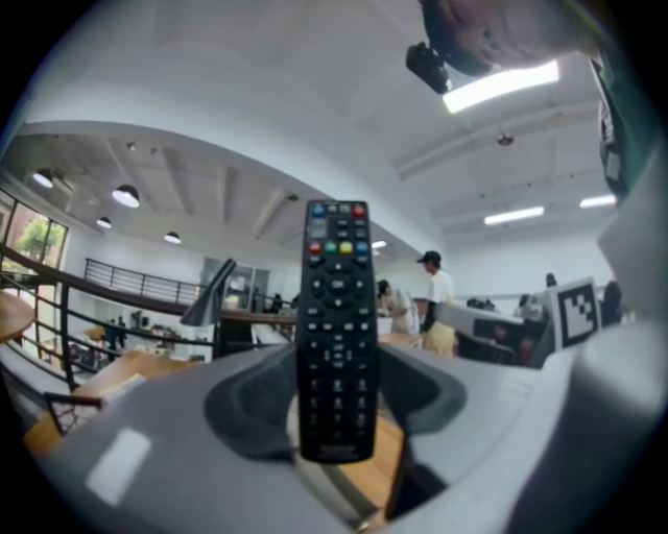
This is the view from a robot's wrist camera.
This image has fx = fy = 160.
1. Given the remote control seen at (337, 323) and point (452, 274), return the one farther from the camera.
Point (452, 274).
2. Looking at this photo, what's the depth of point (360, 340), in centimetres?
9.1 centimetres.
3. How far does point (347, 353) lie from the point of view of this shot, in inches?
3.5 inches.
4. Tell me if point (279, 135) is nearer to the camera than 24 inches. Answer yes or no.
No.
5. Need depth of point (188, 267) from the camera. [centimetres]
371.0 centimetres.
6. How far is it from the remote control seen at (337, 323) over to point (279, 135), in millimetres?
1667 millimetres.
